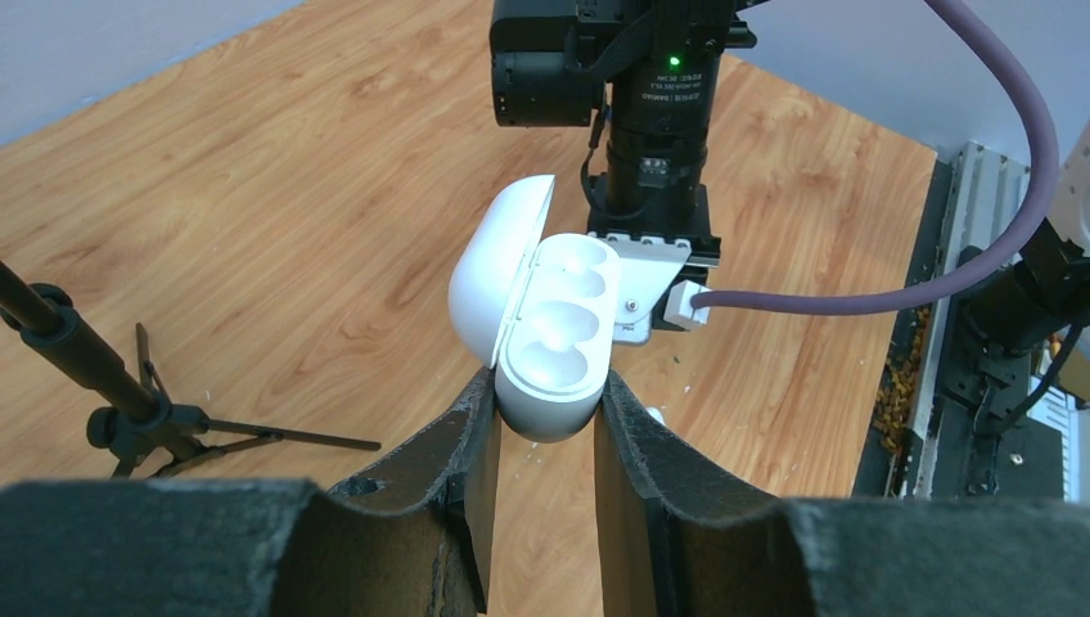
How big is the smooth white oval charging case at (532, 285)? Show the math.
Actual size ≈ 5.2 cm
Opposite edges: (490, 206), (596, 404)
Size in the image = √((596 − 490)² + (404 − 206)²) = 225 px
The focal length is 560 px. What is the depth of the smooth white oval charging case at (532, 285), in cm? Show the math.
Depth = focal length × actual size / size in the image = 560 × 5.2 / 225 = 12.9 cm
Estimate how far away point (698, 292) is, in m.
0.263
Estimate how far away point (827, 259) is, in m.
0.531
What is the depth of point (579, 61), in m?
0.279
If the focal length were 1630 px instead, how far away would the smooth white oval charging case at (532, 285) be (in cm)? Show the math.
Depth = focal length × actual size / size in the image = 1630 × 5.2 / 225 = 37.7 cm
